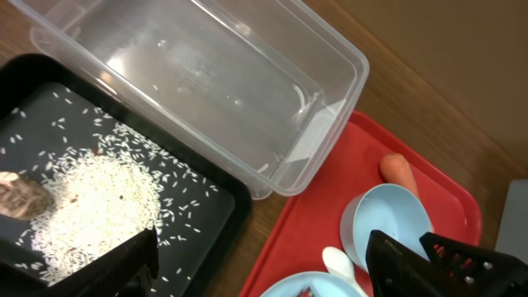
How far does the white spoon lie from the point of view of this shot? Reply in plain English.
The white spoon sits 13.1 inches from the camera.
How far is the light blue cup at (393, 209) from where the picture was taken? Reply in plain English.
Measured from the camera, the light blue cup at (393, 209) is 14.3 inches away.
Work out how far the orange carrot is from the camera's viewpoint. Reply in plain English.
Measured from the camera, the orange carrot is 14.3 inches away.
